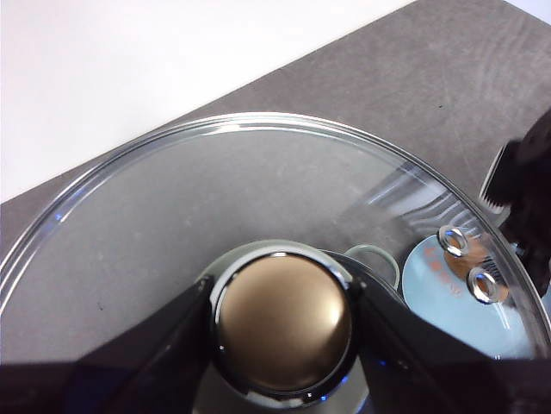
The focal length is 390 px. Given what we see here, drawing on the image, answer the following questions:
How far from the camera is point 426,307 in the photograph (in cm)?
50.9

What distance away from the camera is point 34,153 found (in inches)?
25.43

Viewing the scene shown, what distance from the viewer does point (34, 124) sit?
610 millimetres

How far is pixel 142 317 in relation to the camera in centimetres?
52.0

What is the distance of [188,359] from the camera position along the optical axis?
100mm

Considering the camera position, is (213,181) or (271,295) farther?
(213,181)

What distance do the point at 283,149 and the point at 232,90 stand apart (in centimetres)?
23.0

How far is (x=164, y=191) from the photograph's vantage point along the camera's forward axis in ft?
1.981

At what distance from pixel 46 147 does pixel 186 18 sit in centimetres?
31.2

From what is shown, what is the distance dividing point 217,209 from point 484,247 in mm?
468

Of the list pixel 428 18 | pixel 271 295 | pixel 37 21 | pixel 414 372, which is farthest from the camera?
pixel 428 18

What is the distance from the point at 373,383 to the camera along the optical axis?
104mm

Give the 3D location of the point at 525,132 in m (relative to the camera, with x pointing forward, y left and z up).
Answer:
(0.716, -0.443, 0.137)

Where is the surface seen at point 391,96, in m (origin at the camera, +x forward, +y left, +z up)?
(0.789, -0.220, 0.224)

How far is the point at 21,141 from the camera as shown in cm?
61.7

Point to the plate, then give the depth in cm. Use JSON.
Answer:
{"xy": [430, 276], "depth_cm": 52.7}

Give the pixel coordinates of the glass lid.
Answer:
(259,198)

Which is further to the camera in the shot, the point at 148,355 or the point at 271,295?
the point at 271,295

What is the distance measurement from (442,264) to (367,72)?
1.546 ft
